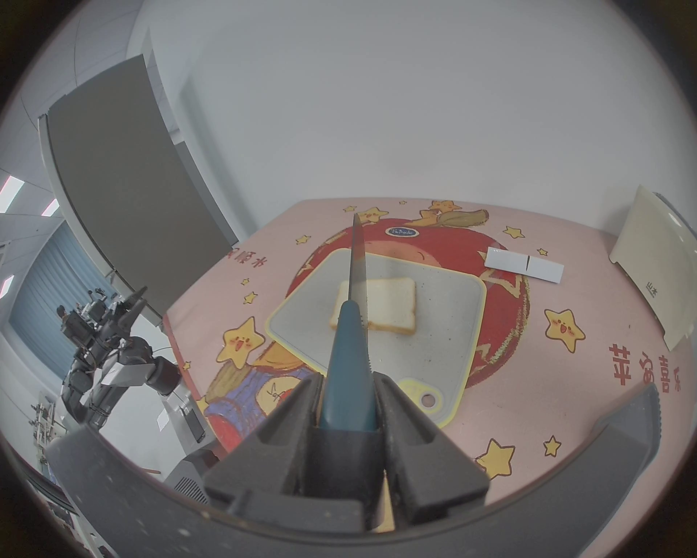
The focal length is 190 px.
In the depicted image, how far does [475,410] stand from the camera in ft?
0.419

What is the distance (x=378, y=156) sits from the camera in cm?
42.9

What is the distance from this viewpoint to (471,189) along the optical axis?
1.189 feet

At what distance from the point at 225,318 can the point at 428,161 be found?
1.768ft

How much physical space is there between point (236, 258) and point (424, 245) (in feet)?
1.493

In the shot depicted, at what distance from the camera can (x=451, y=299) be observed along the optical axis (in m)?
0.217

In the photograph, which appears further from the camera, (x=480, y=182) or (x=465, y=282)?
(x=480, y=182)

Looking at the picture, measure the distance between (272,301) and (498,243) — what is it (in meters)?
0.396

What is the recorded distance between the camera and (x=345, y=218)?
458mm

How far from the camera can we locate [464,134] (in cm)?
29.1

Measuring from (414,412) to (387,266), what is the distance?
243 millimetres

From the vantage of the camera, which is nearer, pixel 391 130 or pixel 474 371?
pixel 474 371

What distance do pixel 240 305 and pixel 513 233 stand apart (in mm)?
520

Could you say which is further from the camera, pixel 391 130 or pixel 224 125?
pixel 224 125

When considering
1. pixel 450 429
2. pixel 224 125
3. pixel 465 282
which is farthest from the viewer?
pixel 224 125

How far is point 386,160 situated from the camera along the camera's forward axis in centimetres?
42.4

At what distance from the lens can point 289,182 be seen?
64.5 cm

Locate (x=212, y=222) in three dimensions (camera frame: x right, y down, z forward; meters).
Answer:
(-0.603, -0.253, 0.712)

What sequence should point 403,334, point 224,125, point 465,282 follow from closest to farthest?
1. point 403,334
2. point 465,282
3. point 224,125

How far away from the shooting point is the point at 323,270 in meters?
0.321

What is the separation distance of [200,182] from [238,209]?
378mm

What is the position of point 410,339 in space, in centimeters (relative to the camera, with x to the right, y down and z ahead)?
(6.9, 6.5, 19.6)

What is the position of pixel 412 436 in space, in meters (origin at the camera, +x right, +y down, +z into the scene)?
(0.022, 0.052, 0.049)
